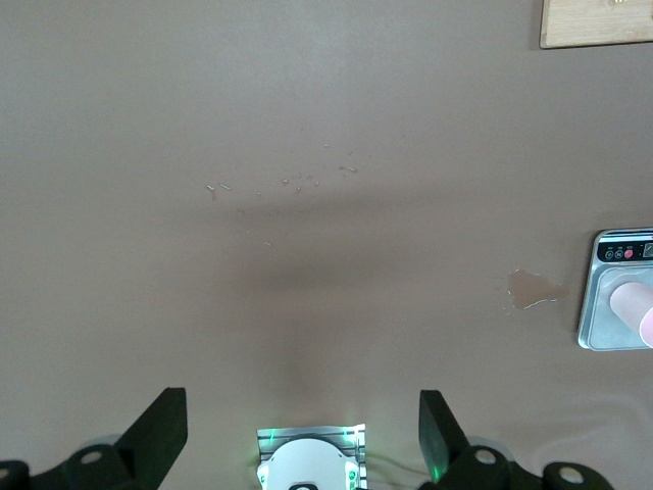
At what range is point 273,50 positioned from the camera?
507 mm

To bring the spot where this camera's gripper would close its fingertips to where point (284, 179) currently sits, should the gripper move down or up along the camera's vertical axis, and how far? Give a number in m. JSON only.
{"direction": "up", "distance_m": 0.162}

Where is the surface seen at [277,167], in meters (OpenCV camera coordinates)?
(-0.074, -0.115, 0.558)

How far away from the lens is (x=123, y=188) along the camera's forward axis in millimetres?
564

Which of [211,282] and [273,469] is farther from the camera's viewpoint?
[273,469]

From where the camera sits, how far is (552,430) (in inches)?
28.66

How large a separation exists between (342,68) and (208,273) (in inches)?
13.91

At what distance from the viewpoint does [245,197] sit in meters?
0.572

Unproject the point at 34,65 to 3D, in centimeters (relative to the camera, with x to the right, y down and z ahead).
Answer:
(-38.3, -23.8, 50.8)

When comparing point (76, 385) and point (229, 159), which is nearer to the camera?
point (229, 159)

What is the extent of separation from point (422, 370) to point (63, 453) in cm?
67.8

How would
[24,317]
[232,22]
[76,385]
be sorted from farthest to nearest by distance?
1. [76,385]
2. [24,317]
3. [232,22]

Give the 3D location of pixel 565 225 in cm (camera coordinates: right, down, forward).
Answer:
(35.6, -3.7, 59.3)

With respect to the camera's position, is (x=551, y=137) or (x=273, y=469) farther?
(x=273, y=469)

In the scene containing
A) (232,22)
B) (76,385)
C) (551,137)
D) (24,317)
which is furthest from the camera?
(76,385)

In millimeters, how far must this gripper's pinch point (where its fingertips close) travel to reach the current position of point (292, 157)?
435

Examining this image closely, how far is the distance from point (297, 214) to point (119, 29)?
12.87 inches

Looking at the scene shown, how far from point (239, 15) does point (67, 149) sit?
298 mm

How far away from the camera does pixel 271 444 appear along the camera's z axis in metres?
0.730

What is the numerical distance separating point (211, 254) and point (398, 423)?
44.9 cm

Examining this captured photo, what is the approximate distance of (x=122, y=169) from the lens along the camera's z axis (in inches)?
21.86

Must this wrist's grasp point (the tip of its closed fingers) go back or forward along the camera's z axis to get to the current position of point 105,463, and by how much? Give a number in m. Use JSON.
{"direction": "back", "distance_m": 0.063}

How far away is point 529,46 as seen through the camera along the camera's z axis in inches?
20.06

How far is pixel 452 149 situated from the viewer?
553 millimetres

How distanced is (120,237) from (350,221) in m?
0.344

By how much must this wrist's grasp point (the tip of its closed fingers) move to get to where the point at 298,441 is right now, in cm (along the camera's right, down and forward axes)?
(-4.6, 28.5, 54.7)

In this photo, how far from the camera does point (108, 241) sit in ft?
1.939
